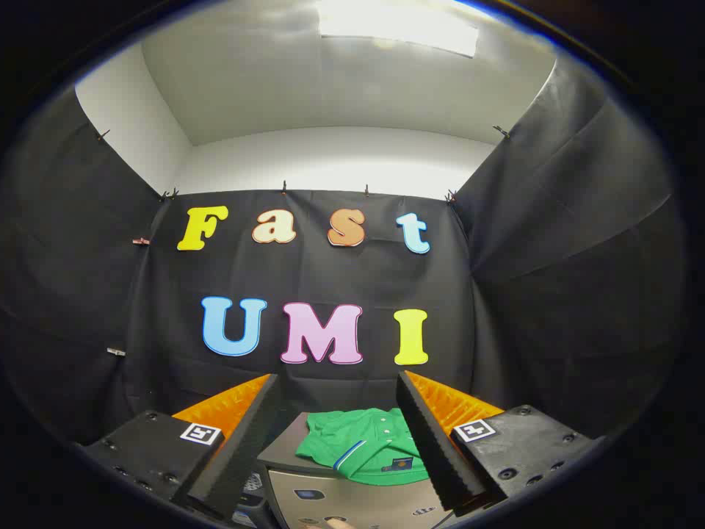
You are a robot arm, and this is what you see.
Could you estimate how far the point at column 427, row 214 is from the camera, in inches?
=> 54.5in
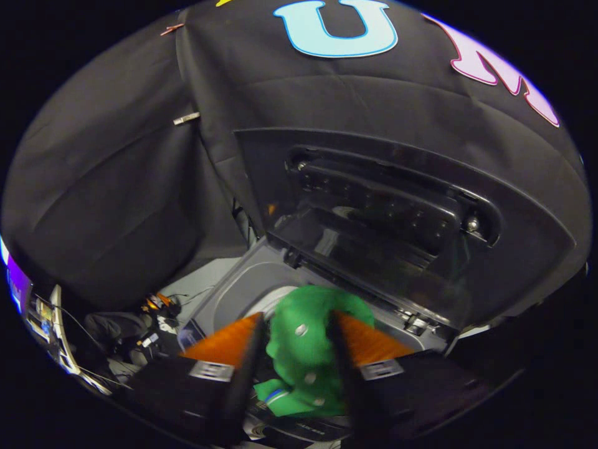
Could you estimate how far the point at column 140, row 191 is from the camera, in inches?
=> 26.7in
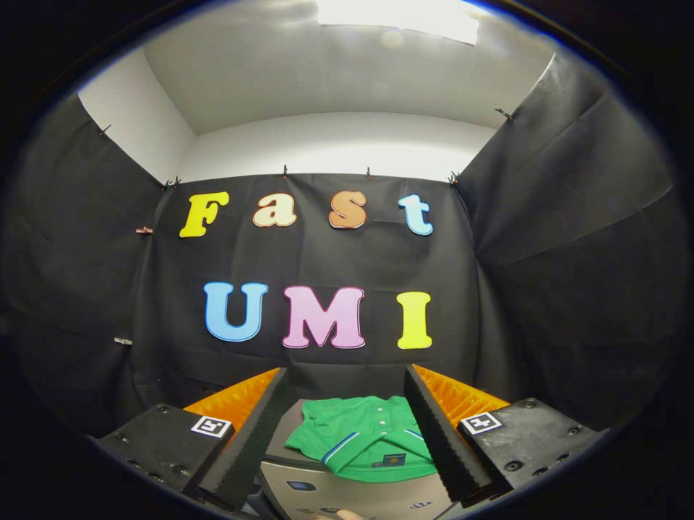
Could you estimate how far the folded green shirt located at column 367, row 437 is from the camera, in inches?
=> 10.3in
